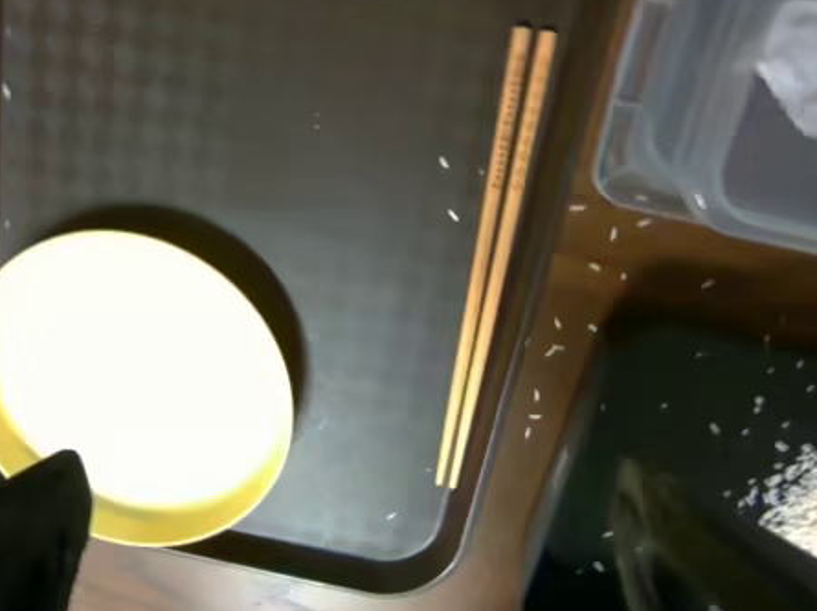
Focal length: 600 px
How far ahead of the fingertips is the yellow plate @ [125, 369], measured along the gripper's pointing direction in centimeters? A rough figure will do. Just the number. 21
How far must the arm move sideways so the gripper is aligned with the yellow plate in centimeters? A rough figure will do. Just the number. Use signs: + is left. 12
